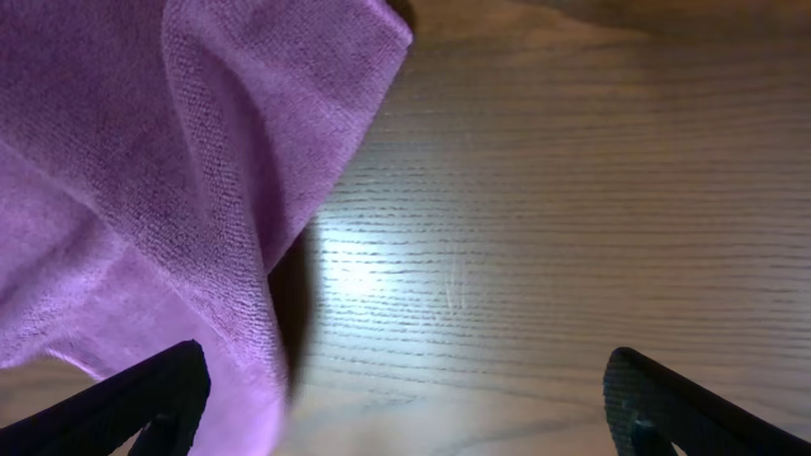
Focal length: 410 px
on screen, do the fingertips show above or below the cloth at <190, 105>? Below
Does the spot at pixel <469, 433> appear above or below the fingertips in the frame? Below
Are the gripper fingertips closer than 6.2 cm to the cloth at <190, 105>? No
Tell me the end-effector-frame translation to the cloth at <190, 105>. Left: 7.7 cm / up: 4.9 cm / forward: 8.1 cm
